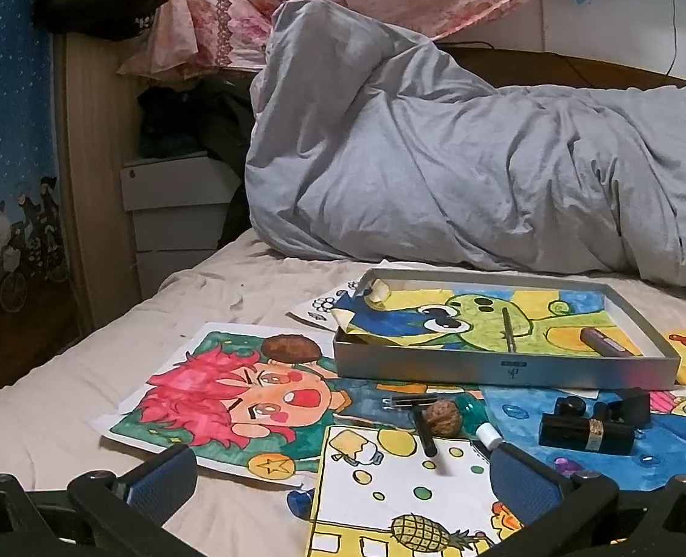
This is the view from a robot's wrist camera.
> Tell me how far into the scene the spot at pixel 171,140 sits, measured from the camera. In millimeters, please.
Its depth is about 1145 millimeters.
> I'm trying to figure out if the spot at pixel 56,392 or the spot at pixel 258,200 is closer to the camera. Which?
I'd say the spot at pixel 56,392.
> What is the depth value of the spot at pixel 647,183 in millimeters?
About 644 millimeters.
> Depth of the spot at pixel 222,241 minus depth of the spot at pixel 26,530 in millimeters?
Depth difference is 1089 millimeters.
